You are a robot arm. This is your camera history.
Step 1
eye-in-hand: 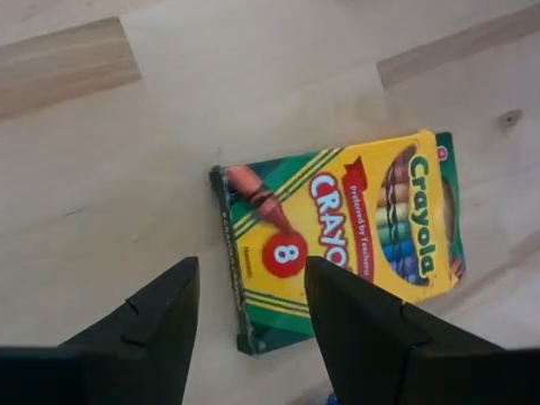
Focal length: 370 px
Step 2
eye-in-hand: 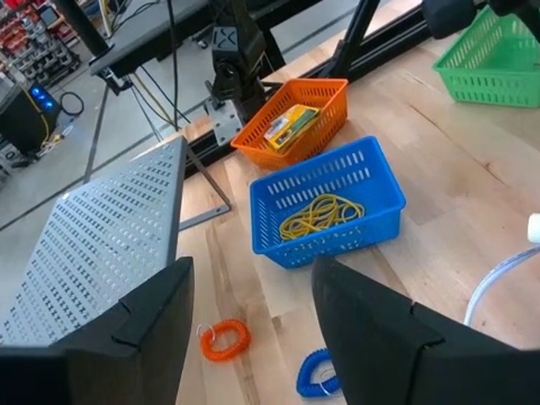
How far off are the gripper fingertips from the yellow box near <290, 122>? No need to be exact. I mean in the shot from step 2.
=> Approx. 437 mm.
